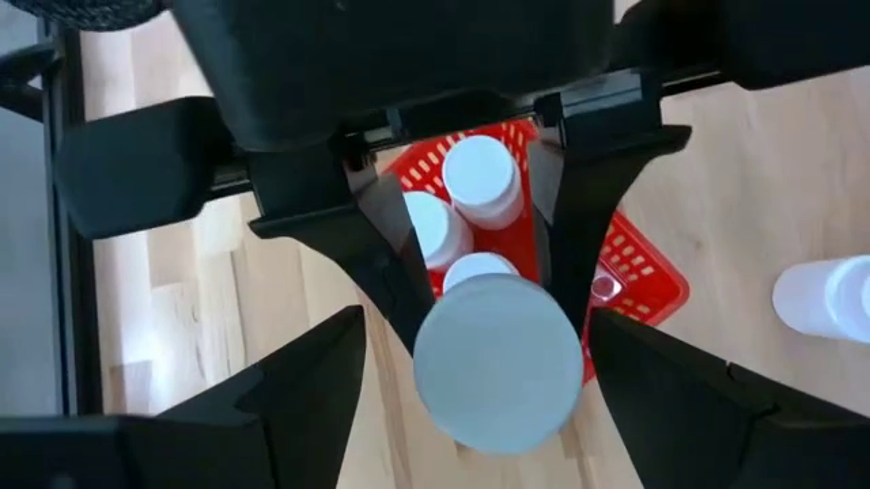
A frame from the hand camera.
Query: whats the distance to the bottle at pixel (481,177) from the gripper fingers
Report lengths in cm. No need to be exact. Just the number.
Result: 12
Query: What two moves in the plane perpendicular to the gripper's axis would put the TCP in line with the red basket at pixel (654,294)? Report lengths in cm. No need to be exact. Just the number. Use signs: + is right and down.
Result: [+10, +4]
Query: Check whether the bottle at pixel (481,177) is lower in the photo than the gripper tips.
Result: no
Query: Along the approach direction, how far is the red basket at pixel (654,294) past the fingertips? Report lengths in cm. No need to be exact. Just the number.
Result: 11
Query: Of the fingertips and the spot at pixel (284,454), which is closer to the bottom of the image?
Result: the spot at pixel (284,454)
